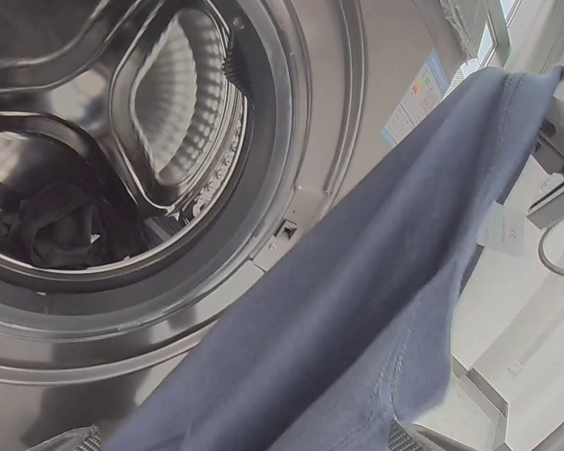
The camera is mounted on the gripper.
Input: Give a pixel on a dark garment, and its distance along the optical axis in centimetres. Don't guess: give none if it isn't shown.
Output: (x=61, y=227), 30 centimeters
